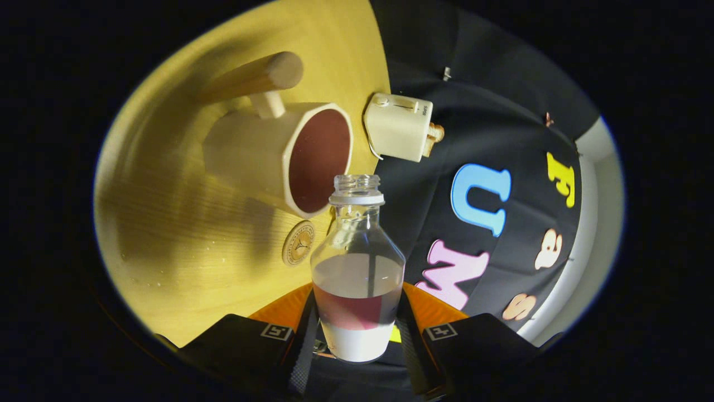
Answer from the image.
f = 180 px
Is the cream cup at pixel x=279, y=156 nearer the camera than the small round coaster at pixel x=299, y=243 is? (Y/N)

Y

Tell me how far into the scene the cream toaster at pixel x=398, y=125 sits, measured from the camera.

The range from the camera to the cream toaster at pixel x=398, y=125 is 38.3 centimeters.

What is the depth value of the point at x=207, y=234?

The point at x=207, y=234 lies at roughly 12.0 centimeters from the camera.

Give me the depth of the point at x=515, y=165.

The point at x=515, y=165 lies at roughly 64.2 centimeters from the camera.

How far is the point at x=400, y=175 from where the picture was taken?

The range from the camera to the point at x=400, y=175 is 74.4 centimeters.

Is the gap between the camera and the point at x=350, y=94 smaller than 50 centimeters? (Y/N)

Y

